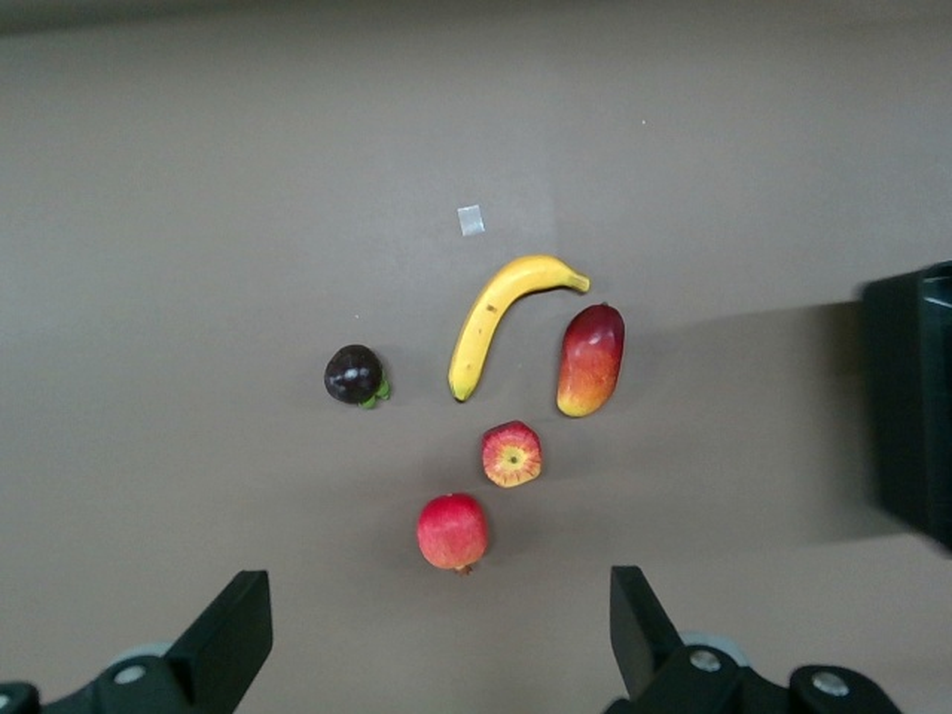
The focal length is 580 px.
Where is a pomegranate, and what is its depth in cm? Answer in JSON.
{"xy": [451, 527], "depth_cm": 59.6}
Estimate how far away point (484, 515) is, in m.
0.659
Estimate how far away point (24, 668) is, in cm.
67.2
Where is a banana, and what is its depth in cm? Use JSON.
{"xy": [530, 274], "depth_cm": 60.5}
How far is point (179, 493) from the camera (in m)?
0.656
